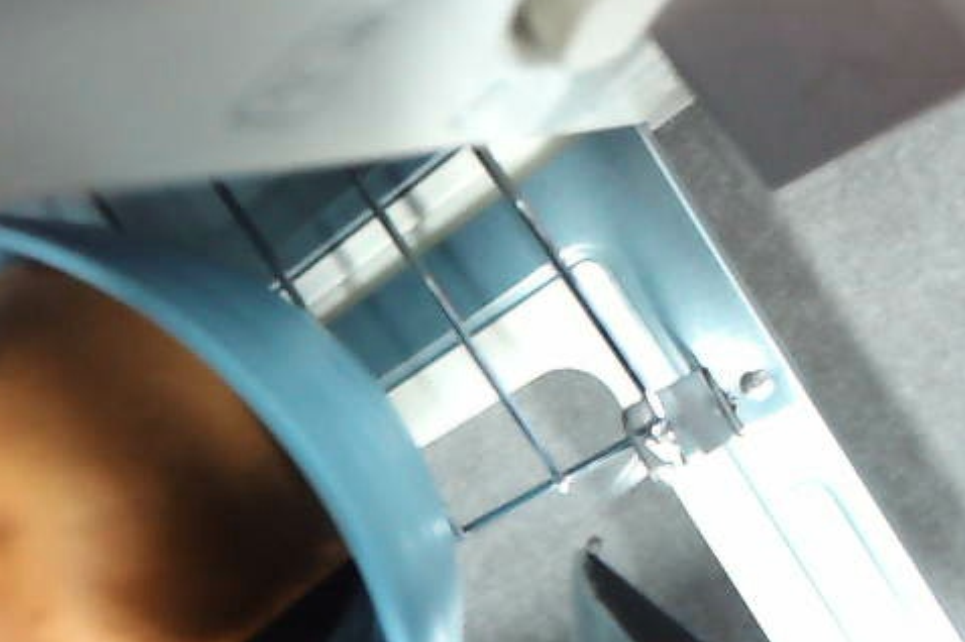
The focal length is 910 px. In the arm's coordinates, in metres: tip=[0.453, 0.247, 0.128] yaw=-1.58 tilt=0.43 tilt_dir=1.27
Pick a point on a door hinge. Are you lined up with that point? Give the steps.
Door hinge: pixel (689, 412)
Where the gripper would land: (481, 574)
Offset right in the picture ~ 0.017 m
Offset up in the picture ~ 0.012 m
Picture right, in the arm's axes = (cos(yaw), sin(yaw)) = (cos(-1.58), sin(-1.58)) = (-0.009, -1.000)
Picture up, in the arm's axes = (-sin(yaw), cos(yaw)) = (1.000, -0.009)
Move = offset right * picture right + offset up * picture up = 0.017 * (-0.009, -1.000) + 0.012 * (1.000, -0.009) = (0.012, -0.017) m
New position = tip + move = (0.453, 0.247) + (0.012, -0.017) = (0.465, 0.230) m
Length of the move = sqrt(0.012**2 + (-0.017)**2) = 0.021 m
Lined up (within 0.02 m)? 0.021 >= 0.02, so no
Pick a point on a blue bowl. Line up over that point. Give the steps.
Blue bowl: pixel (368, 503)
Where the gripper would land: (481, 574)
Offset right in the picture ~ -0.003 m
Offset up in the picture ~ 0.021 m
Picture right, in the arm's axes = (cos(yaw), sin(yaw)) = (cos(-1.58), sin(-1.58)) = (-0.009, -1.000)
Picture up, in the arm's axes = (-sin(yaw), cos(yaw)) = (1.000, -0.009)
Move = offset right * picture right + offset up * picture up = -0.003 * (-0.009, -1.000) + 0.021 * (1.000, -0.009) = (0.021, 0.003) m
New position = tip + move = (0.453, 0.247) + (0.021, 0.003) = (0.474, 0.250) m
Length of the move = sqrt(0.021**2 + 0.003**2) = 0.021 m
Already lined up (within 0.02 m)? 0.021 >= 0.02, so no
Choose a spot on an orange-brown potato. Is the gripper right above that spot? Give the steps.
Orange-brown potato: pixel (85, 503)
Where the gripper would land: (481, 574)
Offset right in the picture ~ -0.039 m
Offset up in the picture ~ 0.017 m
Picture right, in the arm's axes = (cos(yaw), sin(yaw)) = (cos(-1.58), sin(-1.58)) = (-0.009, -1.000)
Picture up, in the arm's axes = (-sin(yaw), cos(yaw)) = (1.000, -0.009)
Move = offset right * picture right + offset up * picture up = -0.039 * (-0.009, -1.000) + 0.017 * (1.000, -0.009) = (0.017, 0.039) m
New position = tip + move = (0.453, 0.247) + (0.017, 0.039) = (0.470, 0.286) m
Length of the move = sqrt(0.017**2 + 0.039**2) = 0.043 m
Lined up (within 0.02 m)? 0.043 >= 0.02, so no
